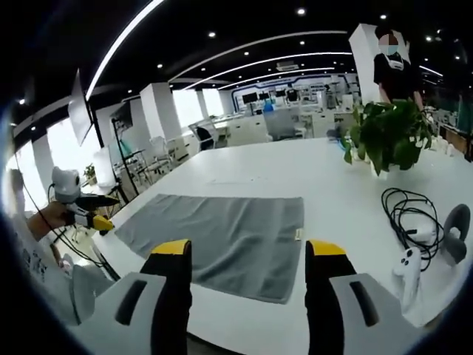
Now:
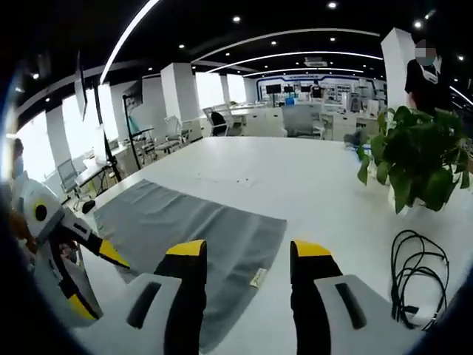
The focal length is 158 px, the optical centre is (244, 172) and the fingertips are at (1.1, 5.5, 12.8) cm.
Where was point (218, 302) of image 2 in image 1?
[277, 257]
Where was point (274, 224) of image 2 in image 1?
[294, 201]
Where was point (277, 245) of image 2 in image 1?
[302, 212]
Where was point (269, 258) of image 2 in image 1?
[300, 221]
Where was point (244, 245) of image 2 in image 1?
[279, 219]
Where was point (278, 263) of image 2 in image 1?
[308, 222]
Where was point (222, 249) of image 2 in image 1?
[263, 226]
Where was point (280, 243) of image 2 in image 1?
[304, 211]
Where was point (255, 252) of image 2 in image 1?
[289, 221]
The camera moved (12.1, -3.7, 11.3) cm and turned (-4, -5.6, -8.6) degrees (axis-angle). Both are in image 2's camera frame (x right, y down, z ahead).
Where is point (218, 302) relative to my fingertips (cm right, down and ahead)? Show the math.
Same point in image 1: (277, 257)
Lens distortion: too large to triangulate
Depth by eye ~ 19.3 cm
Right of the camera ~ -4.3 cm
Down from the camera ~ 21.5 cm
From the fingertips = (right, down, depth) - fingertips = (-4.3, 21.5, 19.3) - (1.1, 5.5, 12.8) = (-5.4, 16.0, 6.5) cm
Would closing now pinch that exact spot? no
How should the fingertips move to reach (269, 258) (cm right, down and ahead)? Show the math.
Same point in image 1: (300, 221)
Lens distortion: too large to triangulate
Depth by eye ~ 26.8 cm
Right of the camera ~ 4.9 cm
Down from the camera ~ 16.5 cm
From the fingertips = (right, down, depth) - fingertips = (4.9, 16.5, 26.8) - (1.1, 5.5, 12.8) = (3.8, 11.0, 14.0) cm
Would closing now pinch that exact spot? no
